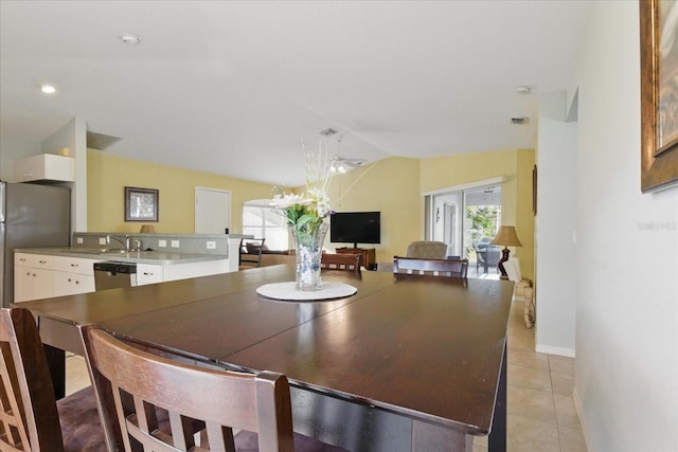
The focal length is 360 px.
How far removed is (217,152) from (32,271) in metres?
3.00

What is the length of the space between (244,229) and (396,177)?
3.58 metres

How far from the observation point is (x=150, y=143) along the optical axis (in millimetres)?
5367

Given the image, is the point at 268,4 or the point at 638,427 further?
the point at 268,4

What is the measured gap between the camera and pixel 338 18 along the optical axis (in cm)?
239

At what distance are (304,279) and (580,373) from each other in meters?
1.80

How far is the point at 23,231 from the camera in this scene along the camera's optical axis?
4.27 metres

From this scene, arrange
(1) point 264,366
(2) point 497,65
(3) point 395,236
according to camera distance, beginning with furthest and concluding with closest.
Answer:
(3) point 395,236 → (2) point 497,65 → (1) point 264,366

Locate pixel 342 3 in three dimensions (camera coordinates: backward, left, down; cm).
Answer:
(-222, -2, -137)

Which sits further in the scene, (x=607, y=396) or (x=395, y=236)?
(x=395, y=236)

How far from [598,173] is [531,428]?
1.39m

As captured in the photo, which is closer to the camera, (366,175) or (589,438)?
(589,438)

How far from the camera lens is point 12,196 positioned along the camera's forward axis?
4.09 m

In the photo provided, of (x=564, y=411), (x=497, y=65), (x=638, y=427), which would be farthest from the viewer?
(x=497, y=65)

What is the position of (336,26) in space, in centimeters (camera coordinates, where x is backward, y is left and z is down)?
(-249, 2, -138)

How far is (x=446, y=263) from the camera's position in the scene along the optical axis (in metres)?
2.27

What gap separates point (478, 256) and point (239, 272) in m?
5.11

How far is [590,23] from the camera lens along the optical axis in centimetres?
195

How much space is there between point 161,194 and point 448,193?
204 inches

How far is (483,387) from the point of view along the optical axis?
2.13 ft

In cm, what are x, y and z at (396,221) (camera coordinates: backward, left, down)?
(-766, -123, -9)

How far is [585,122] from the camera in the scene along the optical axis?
2086 millimetres

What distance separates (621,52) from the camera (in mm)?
1353
